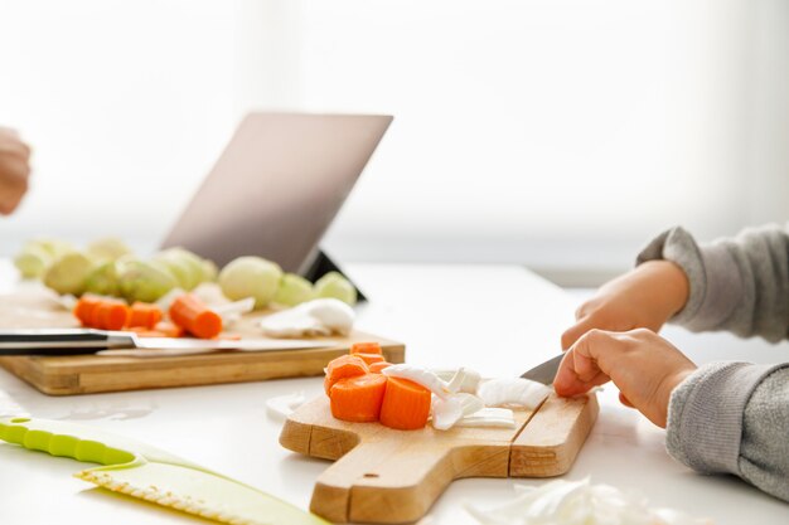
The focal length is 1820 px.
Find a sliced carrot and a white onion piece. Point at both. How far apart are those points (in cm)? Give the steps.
Sliced carrot: at (358, 398), depth ≈ 117.6 cm
White onion piece: at (310, 320), depth ≈ 146.9 cm
Offset across the image ≈ 6.1 cm
Depth offset = 146.9 - 117.6 = 29.3 cm
Distance = sqrt(offset across the image^2 + depth offset^2) = sqrt(6.1^2 + 29.3^2) = 29.9 cm
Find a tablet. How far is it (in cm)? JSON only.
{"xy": [277, 186], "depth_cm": 177.1}
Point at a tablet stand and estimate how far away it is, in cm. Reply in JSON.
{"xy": [325, 268], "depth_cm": 180.5}
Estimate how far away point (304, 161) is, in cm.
173.3
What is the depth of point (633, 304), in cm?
149.0
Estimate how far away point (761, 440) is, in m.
1.136
